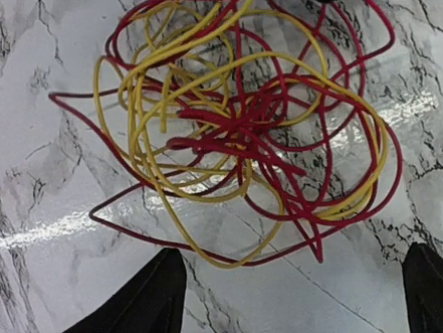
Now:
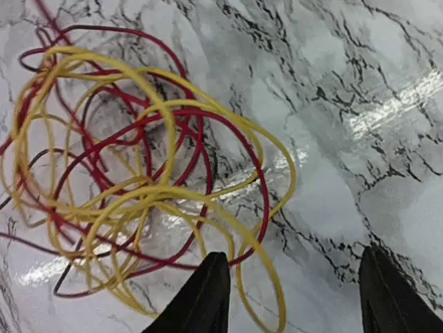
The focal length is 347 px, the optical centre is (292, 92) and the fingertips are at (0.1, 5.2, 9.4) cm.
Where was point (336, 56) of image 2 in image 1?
[402, 62]
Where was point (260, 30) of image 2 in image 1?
[339, 29]
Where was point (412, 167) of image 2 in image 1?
out of view
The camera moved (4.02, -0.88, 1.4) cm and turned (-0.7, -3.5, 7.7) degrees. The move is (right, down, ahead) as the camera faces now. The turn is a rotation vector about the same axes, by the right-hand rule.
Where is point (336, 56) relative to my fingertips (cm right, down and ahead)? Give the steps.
Same point in image 1: (402, 62)
Lens distortion: small
Corrected for the turn = (402, 62) rotated by (0.7, 3.5, -7.7) degrees = (420, 41)
Disparity in x = 420 - 336 = 84 px
Pixels from centre = 420 - 292 = 128 px
Depth = (focal length * move right - pixels from centre * move ahead) / disparity = (347 * 4.02 - 128 * 1.4) / 84 = (1394.94 - 179.2) / 84 = 1215.74 / 84 = 14.5 cm
Right of the camera = (x - centre x) * depth / focal length = (336 - 292) * 14.5 / 347 = 1.8 cm
Down from the camera = (y - centre y) * depth / focal length = (56 - 92) * 14.5 / 347 = -1.5 cm
Offset = (right, down, depth) - fingertips = (1.8, -1.5, 14.5) - (0.1, 5.2, 9.4) = (1.7, -6.7, 5.1) cm
Between the fingers? no
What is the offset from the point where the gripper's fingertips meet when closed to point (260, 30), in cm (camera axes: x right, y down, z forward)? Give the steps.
Same point in image 1: (339, 29)
Lens distortion: small
Corrected for the turn = (339, 29) rotated by (0.7, 3.5, -7.7) degrees = (352, 17)
Disparity in x = 352 - 260 = 92 px
Pixels from centre = 352 - 292 = 60 px
Depth = (focal length * move right - pixels from centre * move ahead) / disparity = (347 * 4.02 - 60 * 1.4) / 92 = (1394.94 - 84) / 92 = 1310.94 / 92 = 14.2 cm
Right of the camera = (x - centre x) * depth / focal length = (260 - 292) * 14.2 / 347 = -1.3 cm
Down from the camera = (y - centre y) * depth / focal length = (30 - 92) * 14.2 / 347 = -2.5 cm
Offset = (right, down, depth) - fingertips = (-1.3, -2.5, 14.2) - (0.1, 5.2, 9.4) = (-1.4, -7.7, 4.8) cm
Between the fingers? no
